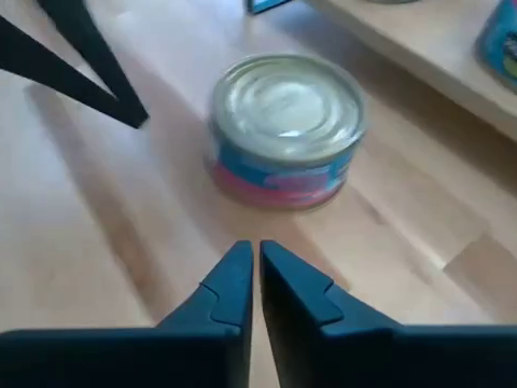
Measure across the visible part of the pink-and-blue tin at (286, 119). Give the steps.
Actual size ≈ 8.5 cm
Opposite edges: (284, 208), (288, 54)
Size in pixels = √((288 - 284)² + (208 - 54)²) = 154 px
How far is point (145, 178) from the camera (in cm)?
20.2
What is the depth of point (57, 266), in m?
0.17
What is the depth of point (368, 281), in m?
0.17
